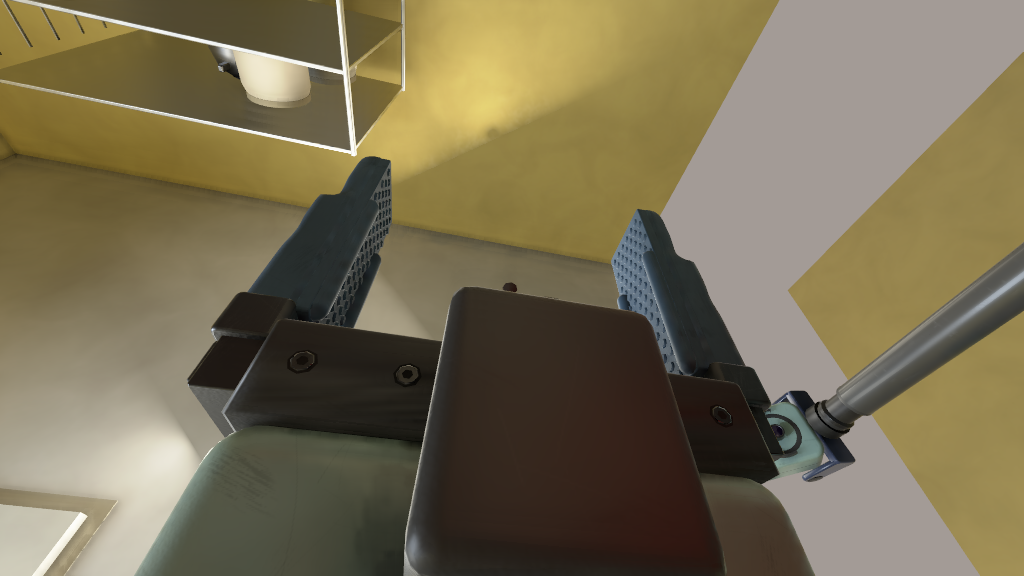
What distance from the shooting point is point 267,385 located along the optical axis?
0.062 m

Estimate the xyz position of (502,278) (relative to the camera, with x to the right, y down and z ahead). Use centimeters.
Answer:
(-7.0, -7.0, 283.5)

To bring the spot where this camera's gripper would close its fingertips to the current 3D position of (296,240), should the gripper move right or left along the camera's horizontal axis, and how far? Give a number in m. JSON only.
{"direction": "left", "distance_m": 0.056}

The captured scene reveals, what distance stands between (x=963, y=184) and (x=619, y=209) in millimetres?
1998

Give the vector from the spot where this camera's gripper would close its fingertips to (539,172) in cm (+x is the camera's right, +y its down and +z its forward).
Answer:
(19.2, -77.5, 252.4)

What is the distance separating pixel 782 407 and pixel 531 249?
2537 millimetres

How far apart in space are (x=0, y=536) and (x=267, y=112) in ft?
5.952

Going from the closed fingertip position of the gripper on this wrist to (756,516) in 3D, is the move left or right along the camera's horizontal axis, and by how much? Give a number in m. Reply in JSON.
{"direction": "right", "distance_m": 0.040}

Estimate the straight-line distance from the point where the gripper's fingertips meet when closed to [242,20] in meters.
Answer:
2.079

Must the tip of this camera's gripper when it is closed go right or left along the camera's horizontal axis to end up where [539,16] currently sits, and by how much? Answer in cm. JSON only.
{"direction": "right", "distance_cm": 14.7}

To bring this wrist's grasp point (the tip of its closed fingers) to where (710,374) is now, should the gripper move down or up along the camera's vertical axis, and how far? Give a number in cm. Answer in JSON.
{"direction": "down", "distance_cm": 5.1}

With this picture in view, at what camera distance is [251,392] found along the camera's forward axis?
0.061 meters

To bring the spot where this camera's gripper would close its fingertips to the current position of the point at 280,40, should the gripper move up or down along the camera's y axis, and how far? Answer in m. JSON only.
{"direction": "up", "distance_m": 0.930}

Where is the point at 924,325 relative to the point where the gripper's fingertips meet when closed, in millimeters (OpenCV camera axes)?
(556, 80, 363)

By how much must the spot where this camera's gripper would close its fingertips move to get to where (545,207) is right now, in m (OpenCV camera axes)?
(0.250, -0.572, 2.717)

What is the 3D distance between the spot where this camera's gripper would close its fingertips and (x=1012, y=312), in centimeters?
66.2

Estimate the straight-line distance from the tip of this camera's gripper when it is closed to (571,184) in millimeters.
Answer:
2705

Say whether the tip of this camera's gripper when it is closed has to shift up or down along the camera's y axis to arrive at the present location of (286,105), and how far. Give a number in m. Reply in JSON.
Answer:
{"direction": "up", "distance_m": 0.739}

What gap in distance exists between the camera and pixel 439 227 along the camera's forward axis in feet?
9.981

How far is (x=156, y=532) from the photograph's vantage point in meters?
1.457
